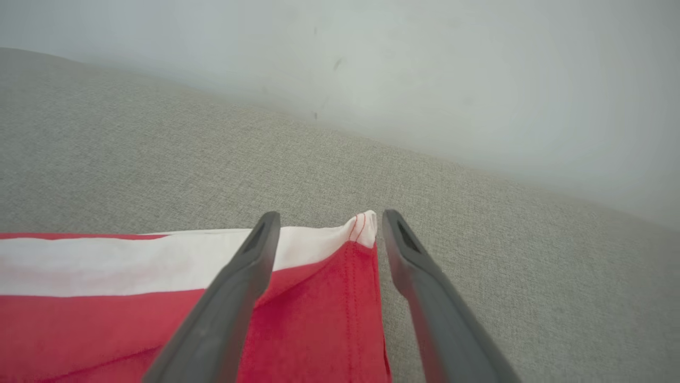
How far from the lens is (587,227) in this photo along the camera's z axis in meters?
0.213

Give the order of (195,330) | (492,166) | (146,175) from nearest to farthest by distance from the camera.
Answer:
(195,330) → (146,175) → (492,166)

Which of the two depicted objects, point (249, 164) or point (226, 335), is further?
point (249, 164)

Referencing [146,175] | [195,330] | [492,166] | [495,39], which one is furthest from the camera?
[492,166]

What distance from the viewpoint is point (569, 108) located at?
29.1 cm

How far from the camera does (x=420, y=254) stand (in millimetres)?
86

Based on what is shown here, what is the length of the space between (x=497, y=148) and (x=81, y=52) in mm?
746

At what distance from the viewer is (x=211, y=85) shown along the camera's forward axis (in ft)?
1.399

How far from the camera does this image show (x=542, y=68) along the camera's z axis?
27.1 cm

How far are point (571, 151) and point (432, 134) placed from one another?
6.99 inches

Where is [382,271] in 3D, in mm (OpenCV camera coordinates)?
(27, 39, 168)

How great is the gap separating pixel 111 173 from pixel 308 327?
0.201 m

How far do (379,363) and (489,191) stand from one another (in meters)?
0.176

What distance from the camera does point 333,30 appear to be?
1.016 feet

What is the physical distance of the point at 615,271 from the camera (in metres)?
0.186

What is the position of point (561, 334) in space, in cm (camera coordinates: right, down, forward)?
(13.7, 7.7, 15.4)

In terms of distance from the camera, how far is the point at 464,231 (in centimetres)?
19.6

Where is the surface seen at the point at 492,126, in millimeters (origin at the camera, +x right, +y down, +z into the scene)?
(199, -111, 335)

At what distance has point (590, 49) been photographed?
244 mm

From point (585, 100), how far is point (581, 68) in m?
0.040

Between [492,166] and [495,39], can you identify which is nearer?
[495,39]

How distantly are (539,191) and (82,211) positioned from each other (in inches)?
14.78

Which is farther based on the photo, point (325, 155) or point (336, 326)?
point (325, 155)
